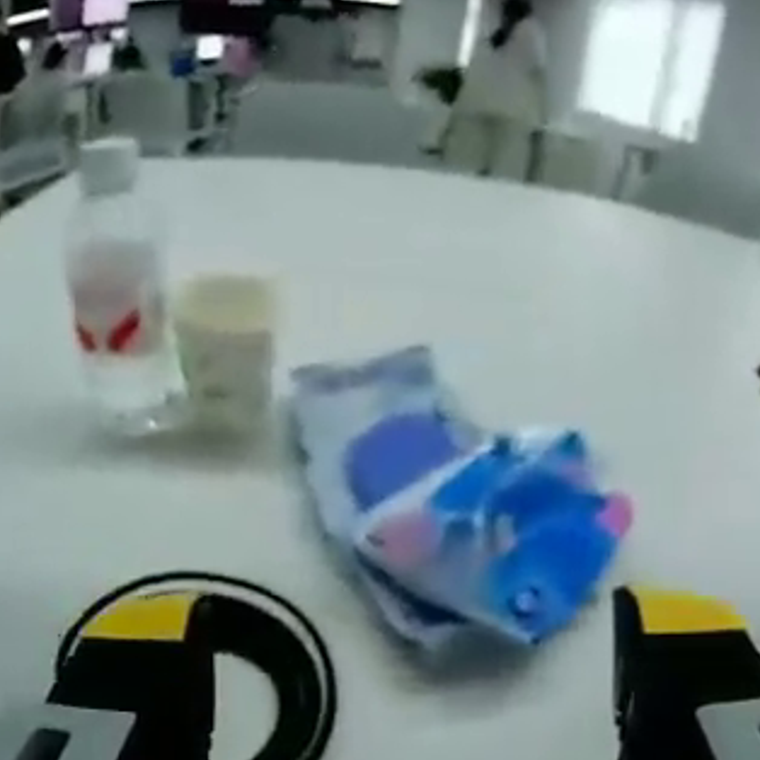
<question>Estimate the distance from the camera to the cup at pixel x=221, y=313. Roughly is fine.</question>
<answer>28 centimetres.</answer>
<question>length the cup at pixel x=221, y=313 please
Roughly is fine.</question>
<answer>10 centimetres.</answer>
